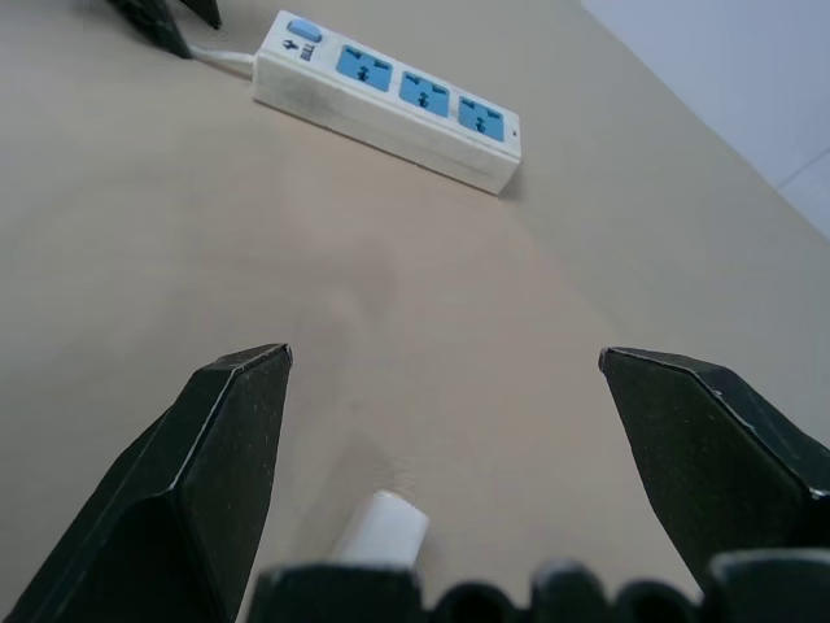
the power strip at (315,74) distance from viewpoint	29.5 cm
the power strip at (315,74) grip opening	5.8 cm
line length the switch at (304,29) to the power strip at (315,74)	3.5 cm
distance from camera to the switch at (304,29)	30.4 cm
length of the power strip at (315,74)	17.1 cm
